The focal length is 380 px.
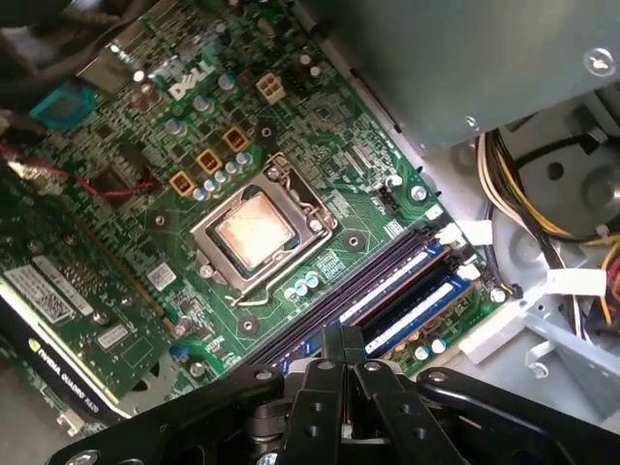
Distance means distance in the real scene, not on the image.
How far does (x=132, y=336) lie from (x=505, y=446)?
154mm

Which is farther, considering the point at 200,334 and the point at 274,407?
the point at 200,334

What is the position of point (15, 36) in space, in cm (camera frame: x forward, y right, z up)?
(12.3, -9.6, 6.5)

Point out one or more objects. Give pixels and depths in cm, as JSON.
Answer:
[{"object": "graphics card", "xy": [69, 299], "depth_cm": 15.8}, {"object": "processor socket", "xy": [254, 233], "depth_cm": 20.4}]

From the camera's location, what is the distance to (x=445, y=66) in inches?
5.02

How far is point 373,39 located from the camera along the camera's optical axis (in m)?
0.16

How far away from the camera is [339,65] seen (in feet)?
0.68

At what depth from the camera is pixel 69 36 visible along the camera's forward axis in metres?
0.14

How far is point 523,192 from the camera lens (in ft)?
0.69

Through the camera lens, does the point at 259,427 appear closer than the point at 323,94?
Yes

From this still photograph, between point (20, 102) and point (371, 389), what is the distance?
0.17m

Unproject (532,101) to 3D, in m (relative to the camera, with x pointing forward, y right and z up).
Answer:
(0.102, 0.060, 0.036)

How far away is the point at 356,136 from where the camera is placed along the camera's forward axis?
205 millimetres

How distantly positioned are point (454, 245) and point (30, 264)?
7.56 inches

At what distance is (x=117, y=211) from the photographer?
0.683 feet

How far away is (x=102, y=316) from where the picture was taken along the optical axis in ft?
0.54

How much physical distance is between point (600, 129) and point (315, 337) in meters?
0.20

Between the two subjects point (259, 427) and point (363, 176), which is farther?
point (363, 176)
